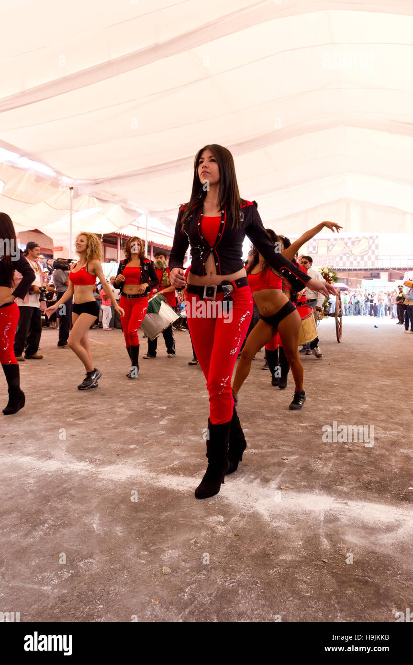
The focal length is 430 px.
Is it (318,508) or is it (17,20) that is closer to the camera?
(318,508)

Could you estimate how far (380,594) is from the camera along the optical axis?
1700 mm

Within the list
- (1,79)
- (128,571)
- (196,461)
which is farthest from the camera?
(1,79)

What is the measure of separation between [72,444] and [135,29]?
598 cm

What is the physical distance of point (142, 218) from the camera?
16.8m

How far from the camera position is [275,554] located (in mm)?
1957

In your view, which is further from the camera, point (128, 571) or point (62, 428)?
point (62, 428)

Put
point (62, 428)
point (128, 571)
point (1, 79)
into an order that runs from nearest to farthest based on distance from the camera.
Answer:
point (128, 571), point (62, 428), point (1, 79)

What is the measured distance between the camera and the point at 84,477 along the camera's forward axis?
2.80 metres

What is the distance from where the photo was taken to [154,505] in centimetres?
243

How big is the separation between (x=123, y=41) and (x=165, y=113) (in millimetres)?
2408

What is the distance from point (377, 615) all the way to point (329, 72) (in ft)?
32.6

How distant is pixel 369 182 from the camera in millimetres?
18656

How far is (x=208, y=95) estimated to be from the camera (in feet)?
28.3

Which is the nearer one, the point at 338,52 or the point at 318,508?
the point at 318,508

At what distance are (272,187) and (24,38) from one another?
1175 cm

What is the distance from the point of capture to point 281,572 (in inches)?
71.9

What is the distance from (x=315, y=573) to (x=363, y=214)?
80.4 feet

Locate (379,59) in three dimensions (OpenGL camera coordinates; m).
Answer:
(3.33, 5.25, -8.30)

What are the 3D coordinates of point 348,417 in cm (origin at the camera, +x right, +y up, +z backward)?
(138, -83, -421)

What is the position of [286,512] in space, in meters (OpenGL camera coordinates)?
(0.44, -0.98, -2.35)

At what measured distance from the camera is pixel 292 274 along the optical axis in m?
2.85
